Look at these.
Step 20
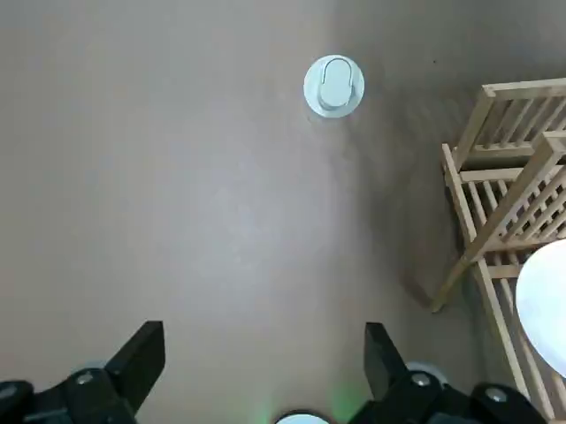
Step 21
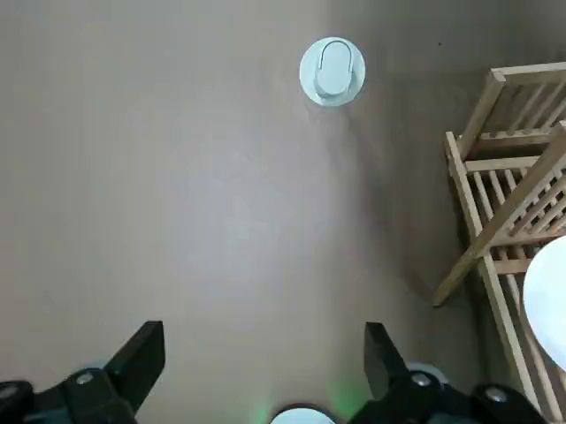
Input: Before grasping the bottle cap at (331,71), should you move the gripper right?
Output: yes
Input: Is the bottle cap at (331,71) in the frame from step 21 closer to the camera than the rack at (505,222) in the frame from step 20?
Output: yes
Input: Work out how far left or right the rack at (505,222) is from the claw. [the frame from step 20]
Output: 0.251 meters right
